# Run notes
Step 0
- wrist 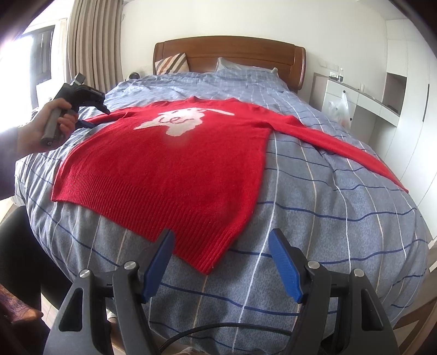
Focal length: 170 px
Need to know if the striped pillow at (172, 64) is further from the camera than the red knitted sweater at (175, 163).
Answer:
Yes.
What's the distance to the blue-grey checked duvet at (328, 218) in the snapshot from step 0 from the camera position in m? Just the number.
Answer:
0.151
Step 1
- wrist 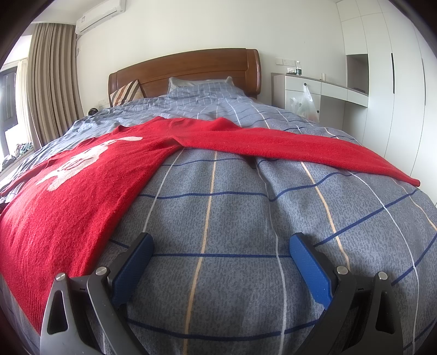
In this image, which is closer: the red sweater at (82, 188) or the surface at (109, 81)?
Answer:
red sweater at (82, 188)
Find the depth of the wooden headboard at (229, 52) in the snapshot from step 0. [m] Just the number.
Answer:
1.391
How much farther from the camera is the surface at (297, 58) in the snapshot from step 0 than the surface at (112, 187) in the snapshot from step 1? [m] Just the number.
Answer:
1.159
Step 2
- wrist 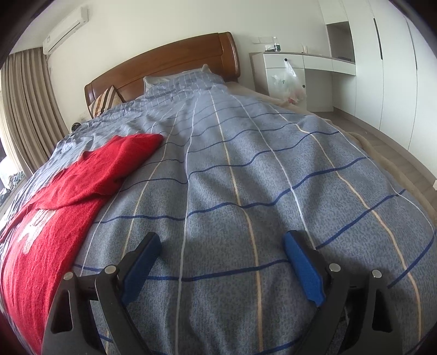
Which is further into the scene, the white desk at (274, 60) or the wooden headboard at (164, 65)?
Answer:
wooden headboard
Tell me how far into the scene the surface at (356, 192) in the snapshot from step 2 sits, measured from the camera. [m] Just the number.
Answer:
0.095
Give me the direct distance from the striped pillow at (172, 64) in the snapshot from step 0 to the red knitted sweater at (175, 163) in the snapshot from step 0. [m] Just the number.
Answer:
1.960
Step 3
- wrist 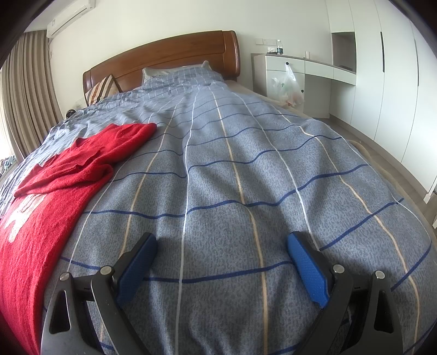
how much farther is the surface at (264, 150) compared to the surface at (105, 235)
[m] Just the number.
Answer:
0.057
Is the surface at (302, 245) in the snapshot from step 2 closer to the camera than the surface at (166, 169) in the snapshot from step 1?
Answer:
Yes.
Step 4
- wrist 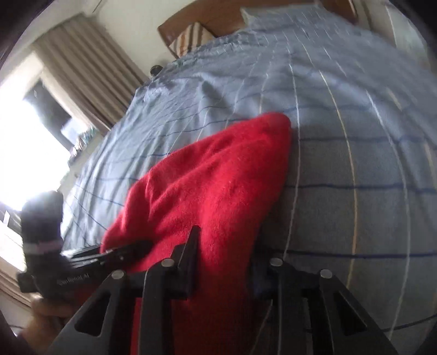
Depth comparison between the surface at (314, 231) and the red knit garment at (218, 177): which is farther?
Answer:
red knit garment at (218, 177)
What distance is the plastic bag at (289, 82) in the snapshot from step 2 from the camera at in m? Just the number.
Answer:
1.173
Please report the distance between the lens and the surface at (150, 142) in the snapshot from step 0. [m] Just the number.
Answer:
0.217
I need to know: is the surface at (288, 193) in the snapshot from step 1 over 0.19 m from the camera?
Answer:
No.
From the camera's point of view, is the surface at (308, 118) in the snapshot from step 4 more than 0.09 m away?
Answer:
Yes.
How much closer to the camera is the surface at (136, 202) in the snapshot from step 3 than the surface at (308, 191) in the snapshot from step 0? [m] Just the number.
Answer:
0.045
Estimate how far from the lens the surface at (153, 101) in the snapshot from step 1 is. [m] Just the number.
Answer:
1.200
